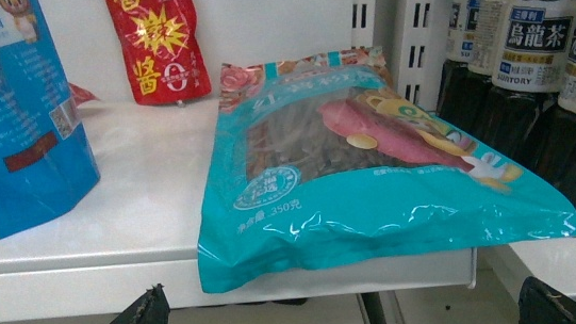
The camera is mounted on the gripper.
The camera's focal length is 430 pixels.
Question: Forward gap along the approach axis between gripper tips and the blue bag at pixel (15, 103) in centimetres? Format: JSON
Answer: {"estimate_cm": 18.1}

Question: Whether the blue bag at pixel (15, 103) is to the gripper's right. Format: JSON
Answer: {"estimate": false}

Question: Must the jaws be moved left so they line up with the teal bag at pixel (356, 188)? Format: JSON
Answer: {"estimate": false}

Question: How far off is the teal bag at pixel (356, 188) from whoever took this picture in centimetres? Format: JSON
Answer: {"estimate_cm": 23.8}

